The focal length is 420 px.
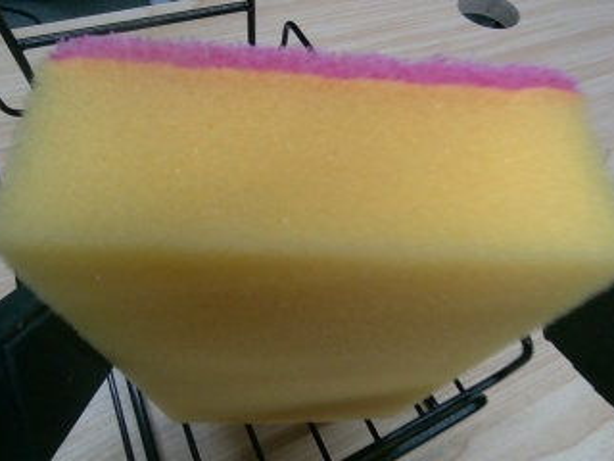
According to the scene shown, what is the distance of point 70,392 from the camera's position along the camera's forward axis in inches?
2.71

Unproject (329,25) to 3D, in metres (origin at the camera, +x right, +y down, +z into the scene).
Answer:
(0.016, -0.150, 0.305)

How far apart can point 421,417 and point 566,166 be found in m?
0.105

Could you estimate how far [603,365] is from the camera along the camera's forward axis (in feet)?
0.249

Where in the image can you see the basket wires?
[426, 423]

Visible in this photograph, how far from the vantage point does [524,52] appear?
308 mm

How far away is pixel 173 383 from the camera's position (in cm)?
8.5

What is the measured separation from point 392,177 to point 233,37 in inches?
11.14

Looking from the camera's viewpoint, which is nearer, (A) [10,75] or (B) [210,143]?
(B) [210,143]

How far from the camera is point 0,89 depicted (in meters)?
0.242

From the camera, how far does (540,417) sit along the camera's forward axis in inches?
6.82

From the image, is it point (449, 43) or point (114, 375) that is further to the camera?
point (449, 43)

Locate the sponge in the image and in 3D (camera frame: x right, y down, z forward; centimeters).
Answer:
(313, 239), at (0.1, 0.1, 4.3)

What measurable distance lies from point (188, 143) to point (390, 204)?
23 millimetres

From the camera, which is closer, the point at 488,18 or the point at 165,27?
the point at 165,27

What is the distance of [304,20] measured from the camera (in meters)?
0.306

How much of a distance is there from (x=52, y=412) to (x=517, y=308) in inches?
2.82

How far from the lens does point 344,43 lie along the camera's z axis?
0.295m

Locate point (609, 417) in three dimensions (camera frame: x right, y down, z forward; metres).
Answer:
(0.126, 0.078, 0.176)
